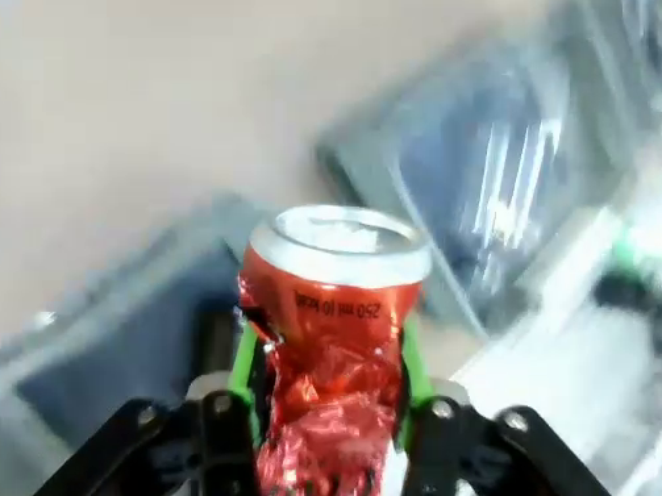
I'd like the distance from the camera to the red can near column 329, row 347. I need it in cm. 12.8
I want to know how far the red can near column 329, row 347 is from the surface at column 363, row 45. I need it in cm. 35.7
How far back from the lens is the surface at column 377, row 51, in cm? 41.8
